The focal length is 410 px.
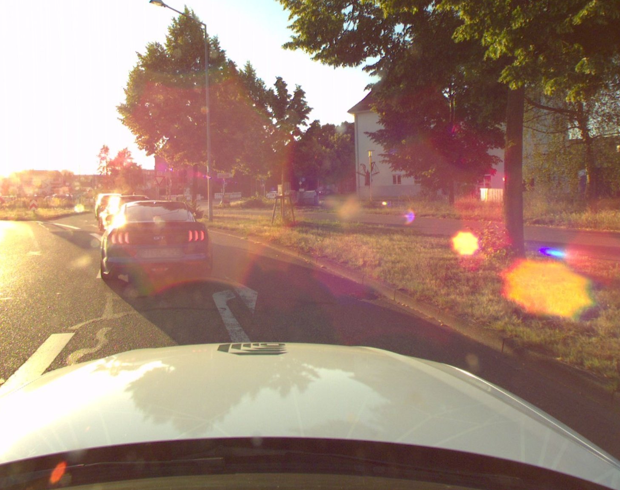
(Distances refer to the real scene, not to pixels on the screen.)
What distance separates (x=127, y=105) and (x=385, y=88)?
1665 centimetres

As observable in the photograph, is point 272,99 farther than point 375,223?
No

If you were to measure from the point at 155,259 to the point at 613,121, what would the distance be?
21896 millimetres

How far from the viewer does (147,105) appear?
2041 cm

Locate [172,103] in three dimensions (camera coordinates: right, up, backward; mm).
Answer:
(-7038, 7078, -19538)

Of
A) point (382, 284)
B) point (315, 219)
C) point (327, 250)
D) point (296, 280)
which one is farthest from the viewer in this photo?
point (315, 219)

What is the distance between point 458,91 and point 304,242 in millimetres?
11527

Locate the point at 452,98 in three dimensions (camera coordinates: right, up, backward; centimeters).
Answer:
(678, 706, -2065)

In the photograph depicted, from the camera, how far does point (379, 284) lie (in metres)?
6.84

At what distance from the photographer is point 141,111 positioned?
20.2 meters

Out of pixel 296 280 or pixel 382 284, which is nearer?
pixel 382 284

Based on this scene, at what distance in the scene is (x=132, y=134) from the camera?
20817 millimetres

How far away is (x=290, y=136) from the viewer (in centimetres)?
1508

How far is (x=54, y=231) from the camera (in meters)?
17.2

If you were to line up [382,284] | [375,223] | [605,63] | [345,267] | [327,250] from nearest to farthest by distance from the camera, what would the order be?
[605,63] → [382,284] → [345,267] → [327,250] → [375,223]

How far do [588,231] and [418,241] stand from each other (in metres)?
4.80

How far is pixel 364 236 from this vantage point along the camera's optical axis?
13.2 m

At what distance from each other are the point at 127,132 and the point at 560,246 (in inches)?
896

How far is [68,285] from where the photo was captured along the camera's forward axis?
6722 millimetres

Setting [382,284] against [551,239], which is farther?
[551,239]

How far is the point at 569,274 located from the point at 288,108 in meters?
10.5

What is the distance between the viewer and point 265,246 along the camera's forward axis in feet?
39.7

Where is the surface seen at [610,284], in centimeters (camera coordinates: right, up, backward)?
(424, -49, -688)
